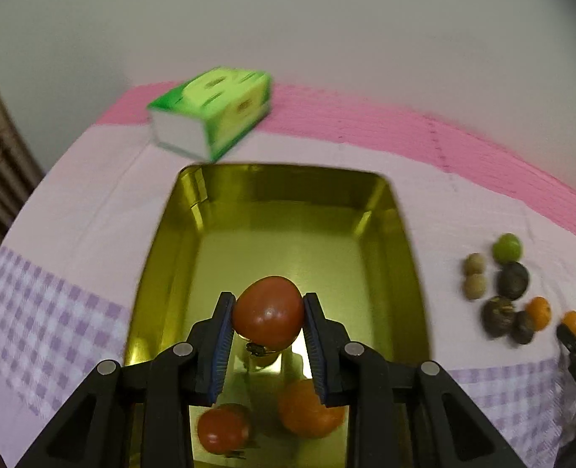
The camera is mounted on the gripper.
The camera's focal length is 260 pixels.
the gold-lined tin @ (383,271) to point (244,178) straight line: 14 centimeters
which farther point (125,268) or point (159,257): point (125,268)
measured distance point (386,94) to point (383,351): 38 centimeters
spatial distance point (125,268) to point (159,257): 6 centimeters
